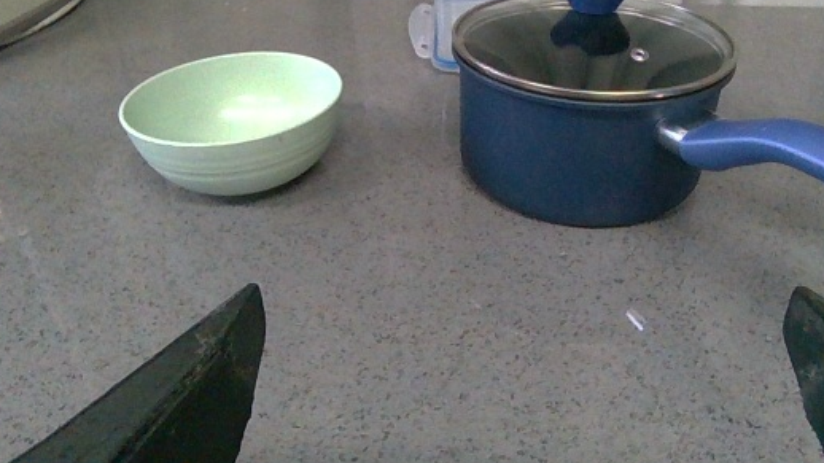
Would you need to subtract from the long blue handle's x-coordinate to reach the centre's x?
yes

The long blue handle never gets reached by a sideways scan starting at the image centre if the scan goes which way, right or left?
left

